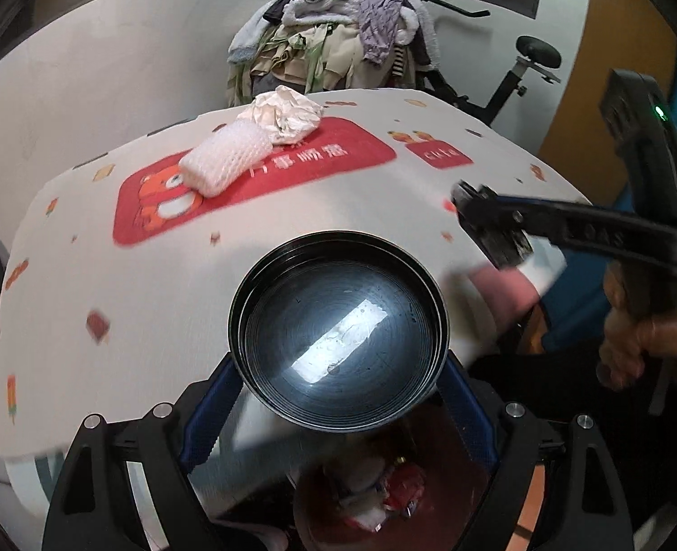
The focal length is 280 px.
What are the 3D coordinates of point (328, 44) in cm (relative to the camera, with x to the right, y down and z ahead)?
(-2.9, -71.3, 64.0)

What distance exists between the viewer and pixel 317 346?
12.0cm

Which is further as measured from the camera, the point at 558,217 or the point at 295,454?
the point at 295,454

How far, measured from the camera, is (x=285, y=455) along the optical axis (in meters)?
0.148

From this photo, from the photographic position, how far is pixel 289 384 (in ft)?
0.367

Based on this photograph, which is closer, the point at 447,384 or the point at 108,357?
the point at 447,384

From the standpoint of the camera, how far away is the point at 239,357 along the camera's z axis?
107mm

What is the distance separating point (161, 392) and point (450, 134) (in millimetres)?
555

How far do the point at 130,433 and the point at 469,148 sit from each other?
53.3cm

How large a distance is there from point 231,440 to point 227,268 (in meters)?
0.137

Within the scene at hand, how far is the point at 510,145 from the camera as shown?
1.522 ft

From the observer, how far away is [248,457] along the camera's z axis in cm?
14.3

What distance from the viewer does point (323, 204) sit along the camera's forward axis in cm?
27.9

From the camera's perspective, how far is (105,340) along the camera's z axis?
16.8cm

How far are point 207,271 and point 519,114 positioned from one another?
151.3cm

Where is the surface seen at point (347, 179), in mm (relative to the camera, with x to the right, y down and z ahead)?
(11, -112, 311)

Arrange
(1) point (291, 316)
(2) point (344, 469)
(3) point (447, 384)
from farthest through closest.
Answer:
(2) point (344, 469)
(1) point (291, 316)
(3) point (447, 384)

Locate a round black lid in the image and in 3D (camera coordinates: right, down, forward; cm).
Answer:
[339,334], at (0.1, 2.6, 12.2)
